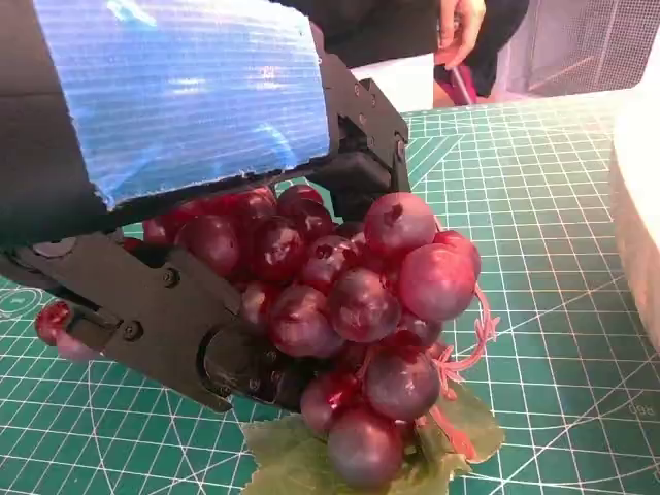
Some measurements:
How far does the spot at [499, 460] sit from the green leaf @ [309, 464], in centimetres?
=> 5.1
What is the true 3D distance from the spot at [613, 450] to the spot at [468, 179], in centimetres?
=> 13.6
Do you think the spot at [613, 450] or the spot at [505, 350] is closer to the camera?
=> spot at [613, 450]
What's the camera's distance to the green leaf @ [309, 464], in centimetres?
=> 10.7
